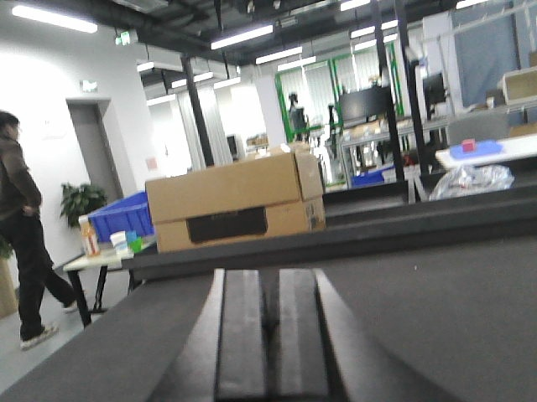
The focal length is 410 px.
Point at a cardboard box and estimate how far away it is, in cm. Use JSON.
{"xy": [269, 196], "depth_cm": 112.3}
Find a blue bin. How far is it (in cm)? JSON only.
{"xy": [127, 213], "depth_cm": 189.0}
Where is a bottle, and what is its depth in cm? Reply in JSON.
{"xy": [88, 234], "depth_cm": 186.9}
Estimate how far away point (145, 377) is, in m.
0.717
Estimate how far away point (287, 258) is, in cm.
110.9
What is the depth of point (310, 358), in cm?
8.0
